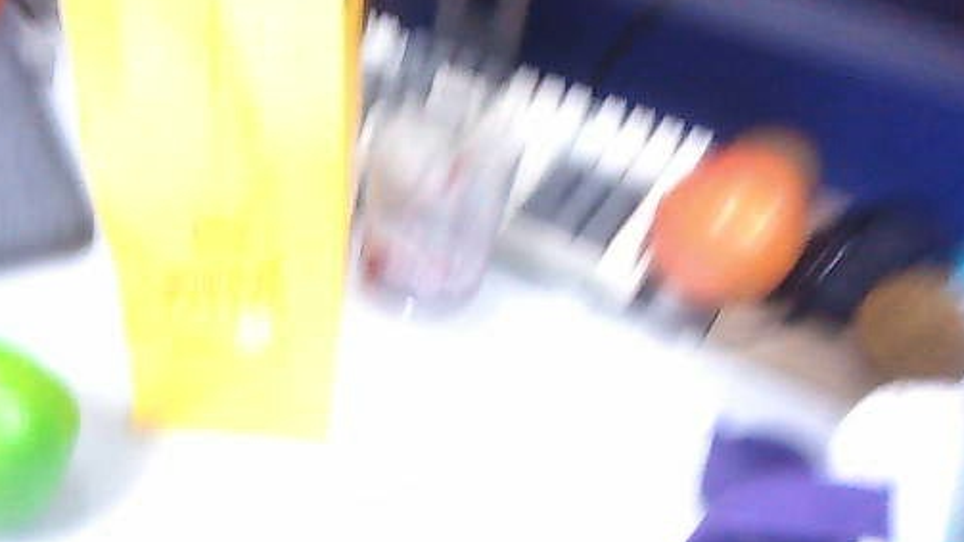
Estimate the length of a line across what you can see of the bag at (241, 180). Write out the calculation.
True span ≈ 9.2 cm
Opposite edges: (89, 180), (347, 180)
Span in the image = 347 − 89 = 258 px
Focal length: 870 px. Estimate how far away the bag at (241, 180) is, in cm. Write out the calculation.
Distance = focal length × true span ÷ span in the image = 870 × 9.2 ÷ 258 = 31.0 cm
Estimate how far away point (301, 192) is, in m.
0.31
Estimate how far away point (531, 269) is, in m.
0.53
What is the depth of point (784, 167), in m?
0.45
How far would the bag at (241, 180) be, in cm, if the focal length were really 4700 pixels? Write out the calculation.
Distance = focal length × true span ÷ span in the image = 4700 × 9.2 ÷ 258 = 167.6 cm
